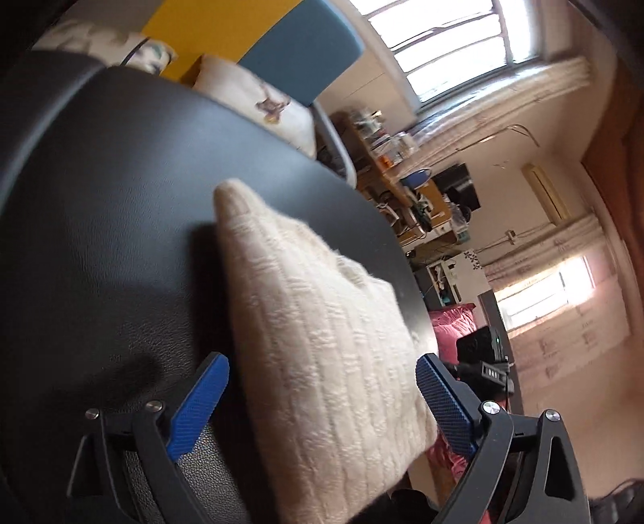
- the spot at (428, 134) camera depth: 1.351 metres
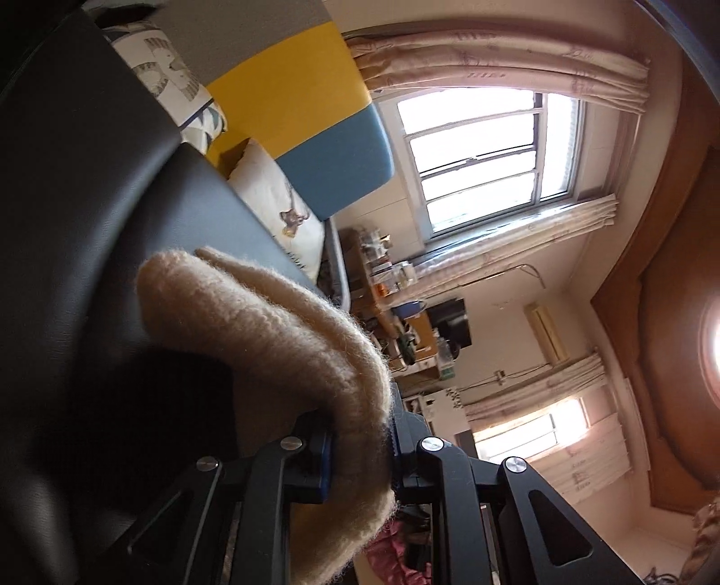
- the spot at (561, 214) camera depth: 1.587 metres
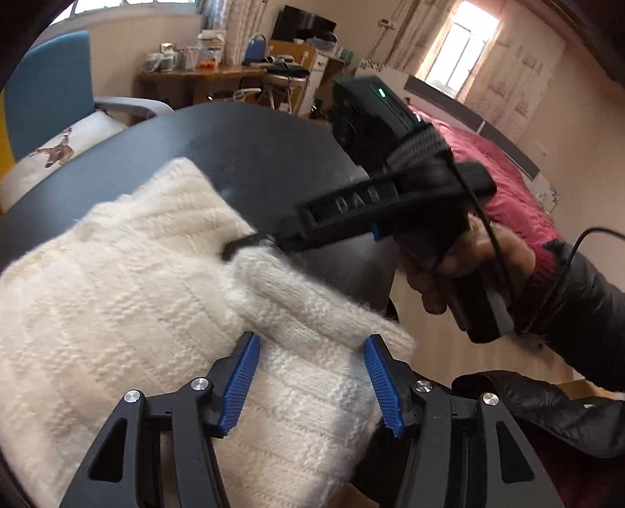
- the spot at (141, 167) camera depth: 0.264 metres
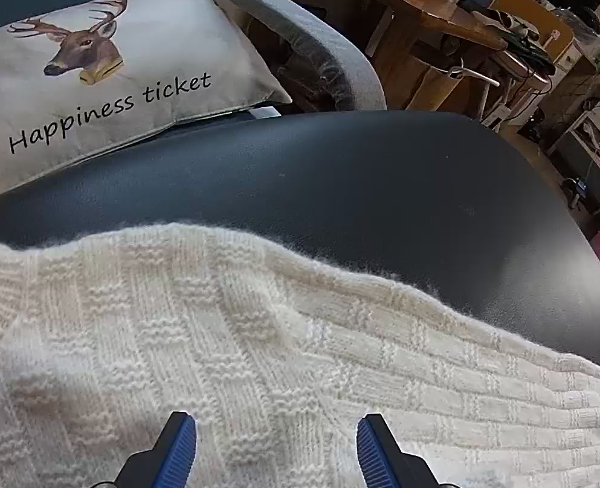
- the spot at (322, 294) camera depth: 0.182 metres
